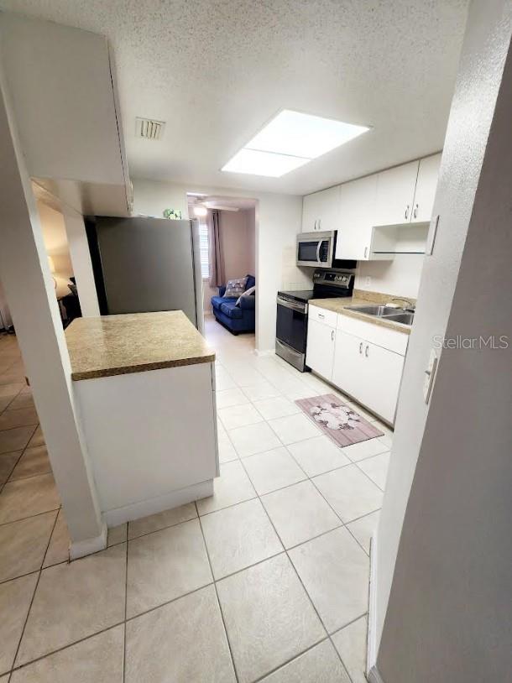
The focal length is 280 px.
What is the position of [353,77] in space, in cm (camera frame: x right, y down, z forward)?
(45, -121, 127)

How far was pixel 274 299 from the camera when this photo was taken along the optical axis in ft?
13.1

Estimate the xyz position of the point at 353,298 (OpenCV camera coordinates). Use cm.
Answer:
(121, -53, 341)

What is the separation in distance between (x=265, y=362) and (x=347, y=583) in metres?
2.74

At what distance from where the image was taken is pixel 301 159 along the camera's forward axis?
232cm

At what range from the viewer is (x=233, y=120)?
5.49 feet

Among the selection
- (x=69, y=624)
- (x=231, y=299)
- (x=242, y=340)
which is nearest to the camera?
(x=69, y=624)

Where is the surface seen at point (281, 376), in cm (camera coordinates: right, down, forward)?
(32, 43, 344)

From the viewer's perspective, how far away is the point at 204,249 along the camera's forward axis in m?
6.48

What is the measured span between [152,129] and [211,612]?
2635 millimetres

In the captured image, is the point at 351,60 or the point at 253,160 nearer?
the point at 351,60

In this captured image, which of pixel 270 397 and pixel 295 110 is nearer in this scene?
pixel 295 110

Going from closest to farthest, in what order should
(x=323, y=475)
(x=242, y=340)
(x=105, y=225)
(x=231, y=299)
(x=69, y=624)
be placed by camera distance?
(x=69, y=624) → (x=323, y=475) → (x=105, y=225) → (x=242, y=340) → (x=231, y=299)

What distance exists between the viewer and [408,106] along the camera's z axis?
4.92 ft

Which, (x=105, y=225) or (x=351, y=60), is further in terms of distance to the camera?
(x=105, y=225)

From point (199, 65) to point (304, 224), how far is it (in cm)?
275

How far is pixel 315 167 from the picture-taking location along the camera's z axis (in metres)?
2.52

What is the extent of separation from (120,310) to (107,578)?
1.91 m

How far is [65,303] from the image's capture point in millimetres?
4863

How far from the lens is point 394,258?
2.88m

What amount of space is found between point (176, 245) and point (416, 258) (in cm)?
228

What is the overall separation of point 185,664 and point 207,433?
860mm

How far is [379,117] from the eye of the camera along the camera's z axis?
5.30 ft
